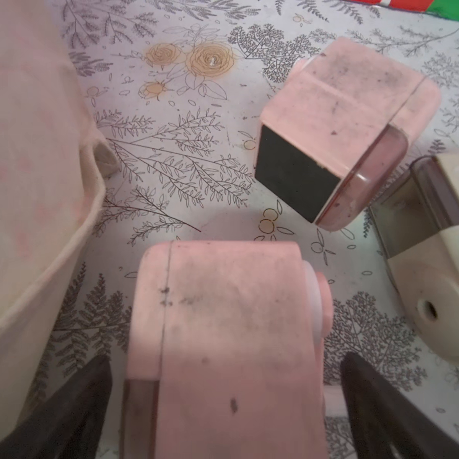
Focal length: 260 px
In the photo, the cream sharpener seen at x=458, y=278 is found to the right of the gripper.
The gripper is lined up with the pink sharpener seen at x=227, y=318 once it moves 0.1 centimetres right and 2.4 centimetres up.
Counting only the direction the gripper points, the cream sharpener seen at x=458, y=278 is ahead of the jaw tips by 2.2 centimetres.
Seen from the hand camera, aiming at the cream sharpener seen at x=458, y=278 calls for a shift up.
